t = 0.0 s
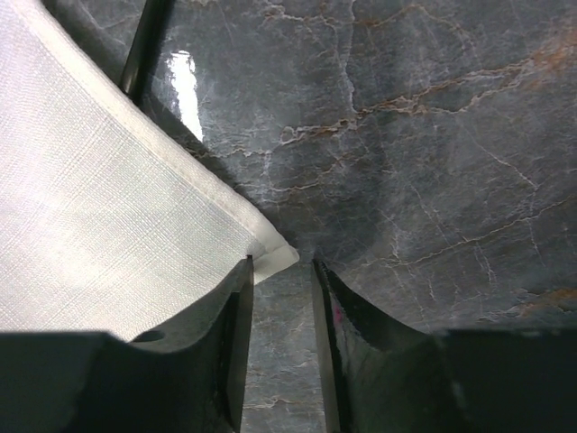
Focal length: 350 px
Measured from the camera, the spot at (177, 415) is 54 mm away.
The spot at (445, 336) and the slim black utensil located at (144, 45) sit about 119 mm from each other.
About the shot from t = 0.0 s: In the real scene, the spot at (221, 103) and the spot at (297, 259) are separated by 69 mm, point to point.
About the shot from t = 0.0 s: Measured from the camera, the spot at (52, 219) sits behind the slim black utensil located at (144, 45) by 38 mm.
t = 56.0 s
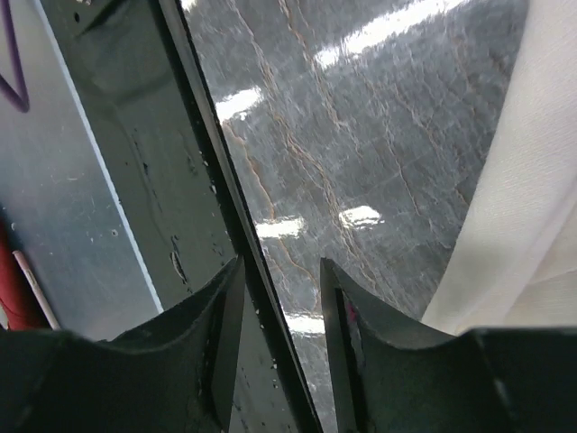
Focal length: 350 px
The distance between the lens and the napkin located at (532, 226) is 124 mm.
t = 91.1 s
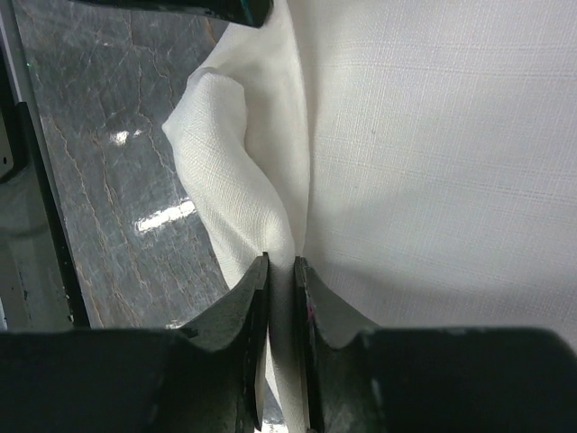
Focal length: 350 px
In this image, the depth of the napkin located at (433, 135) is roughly 129 mm.
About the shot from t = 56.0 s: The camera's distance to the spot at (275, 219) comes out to 211 mm.
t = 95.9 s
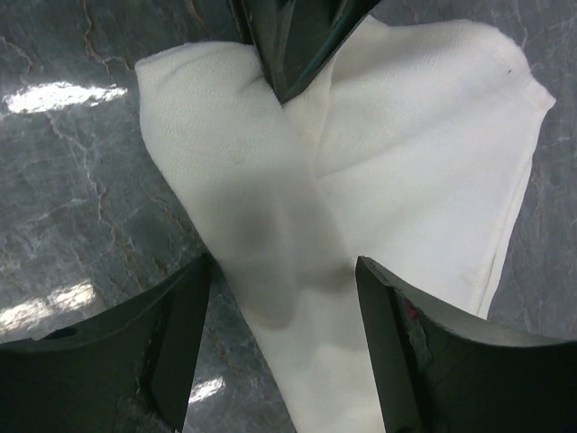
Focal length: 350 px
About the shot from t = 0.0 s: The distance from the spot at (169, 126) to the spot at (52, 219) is 70 mm.
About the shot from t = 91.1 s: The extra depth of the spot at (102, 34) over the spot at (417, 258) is 89 mm.
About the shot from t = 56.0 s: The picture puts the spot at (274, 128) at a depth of 191 mm.
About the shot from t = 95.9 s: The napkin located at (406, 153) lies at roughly 183 mm from the camera.
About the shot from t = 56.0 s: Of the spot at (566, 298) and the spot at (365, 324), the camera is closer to the spot at (365, 324).
